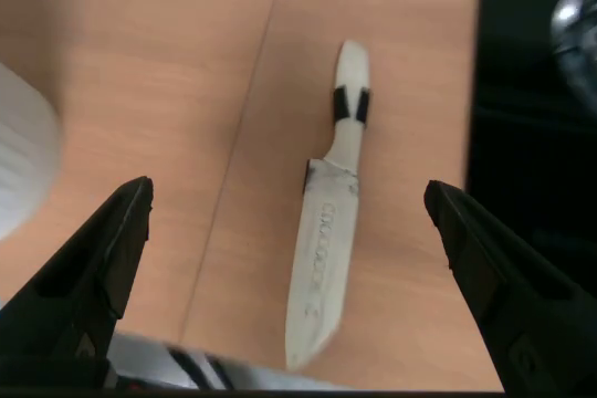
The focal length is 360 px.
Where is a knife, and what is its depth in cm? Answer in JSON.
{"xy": [331, 221], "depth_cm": 28.6}
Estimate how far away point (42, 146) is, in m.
0.291
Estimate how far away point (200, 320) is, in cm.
28.0
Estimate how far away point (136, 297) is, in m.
0.285
